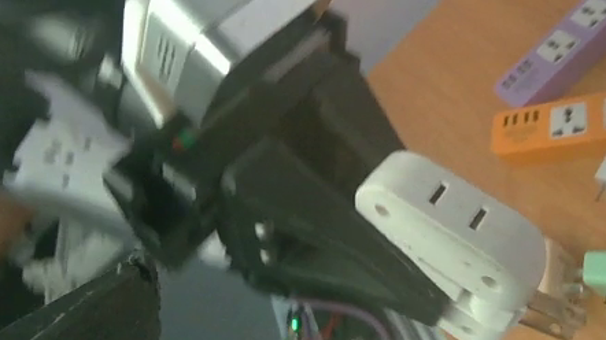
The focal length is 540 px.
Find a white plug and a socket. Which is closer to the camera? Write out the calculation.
White plug: pixel (470, 243), depth ≈ 13.9 cm
Socket: pixel (580, 128), depth ≈ 48.5 cm
Comparison: 13.9 < 48.5
Closer to the camera: white plug
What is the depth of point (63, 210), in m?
0.462
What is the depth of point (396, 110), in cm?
70.1
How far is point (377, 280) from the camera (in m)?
0.166
